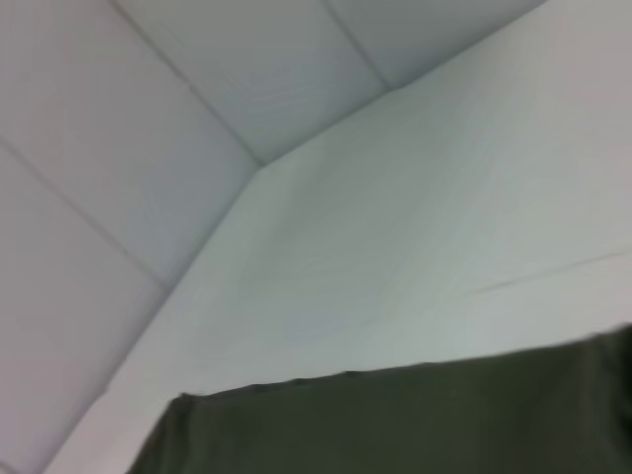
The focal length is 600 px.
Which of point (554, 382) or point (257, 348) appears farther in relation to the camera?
point (257, 348)

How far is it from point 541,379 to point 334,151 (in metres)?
0.731

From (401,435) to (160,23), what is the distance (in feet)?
3.202

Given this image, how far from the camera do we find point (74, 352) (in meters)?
0.959

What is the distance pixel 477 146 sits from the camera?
677 mm

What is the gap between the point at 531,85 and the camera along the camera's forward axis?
699 millimetres

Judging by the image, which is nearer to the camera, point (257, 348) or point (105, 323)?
point (257, 348)

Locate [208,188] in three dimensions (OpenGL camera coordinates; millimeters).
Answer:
(-232, 107, -1238)

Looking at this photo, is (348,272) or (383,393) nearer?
(383,393)

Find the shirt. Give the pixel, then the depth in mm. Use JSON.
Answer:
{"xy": [395, 421], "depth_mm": 430}

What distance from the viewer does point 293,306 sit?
69.6 cm

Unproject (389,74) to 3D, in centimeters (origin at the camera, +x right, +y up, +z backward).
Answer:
(12.0, 29.1, -105.6)

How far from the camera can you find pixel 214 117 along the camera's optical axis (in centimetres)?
127.7

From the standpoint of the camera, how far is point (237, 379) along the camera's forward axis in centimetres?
65.6

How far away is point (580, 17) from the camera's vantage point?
0.752 m

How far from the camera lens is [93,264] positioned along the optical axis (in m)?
1.019

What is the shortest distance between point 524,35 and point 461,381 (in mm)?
599

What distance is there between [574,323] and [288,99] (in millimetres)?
880
